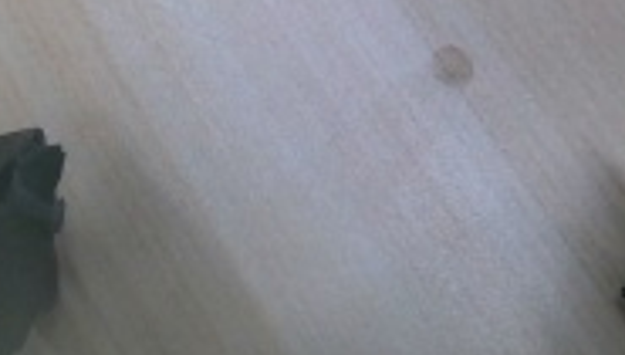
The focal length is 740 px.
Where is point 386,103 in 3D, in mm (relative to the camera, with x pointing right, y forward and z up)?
(11, 110, 11)

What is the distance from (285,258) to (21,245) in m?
0.04

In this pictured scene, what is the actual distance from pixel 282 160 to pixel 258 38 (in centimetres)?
2.0

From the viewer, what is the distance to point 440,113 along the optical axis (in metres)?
0.11

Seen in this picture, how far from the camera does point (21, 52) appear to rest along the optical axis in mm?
110

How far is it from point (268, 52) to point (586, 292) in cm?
5.7

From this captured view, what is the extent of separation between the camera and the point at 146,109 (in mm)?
108

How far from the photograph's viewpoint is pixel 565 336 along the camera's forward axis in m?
0.10

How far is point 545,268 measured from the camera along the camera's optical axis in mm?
104

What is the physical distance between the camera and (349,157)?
0.352 ft

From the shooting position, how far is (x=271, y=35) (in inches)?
4.41

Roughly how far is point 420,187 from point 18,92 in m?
0.06

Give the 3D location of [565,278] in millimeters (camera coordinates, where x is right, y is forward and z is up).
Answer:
(35, 104, -14)

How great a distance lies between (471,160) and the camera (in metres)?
0.11

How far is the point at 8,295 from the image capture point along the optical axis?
7.8cm

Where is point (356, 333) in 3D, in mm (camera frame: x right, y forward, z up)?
(6, 101, -21)

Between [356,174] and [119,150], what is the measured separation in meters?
0.04

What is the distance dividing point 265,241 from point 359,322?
0.02m
